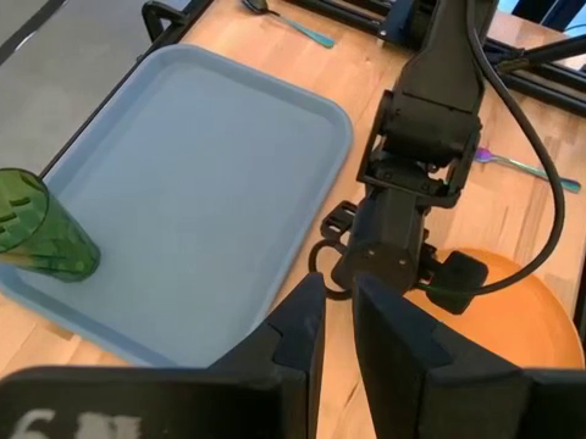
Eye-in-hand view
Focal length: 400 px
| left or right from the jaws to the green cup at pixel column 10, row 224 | Left. |
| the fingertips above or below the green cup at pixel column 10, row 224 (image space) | Below. |
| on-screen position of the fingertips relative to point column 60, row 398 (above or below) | Above. |
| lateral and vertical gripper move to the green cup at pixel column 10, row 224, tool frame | Left: 32 centimeters, then down: 9 centimeters. |
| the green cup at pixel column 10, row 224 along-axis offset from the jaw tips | 29 centimeters. |
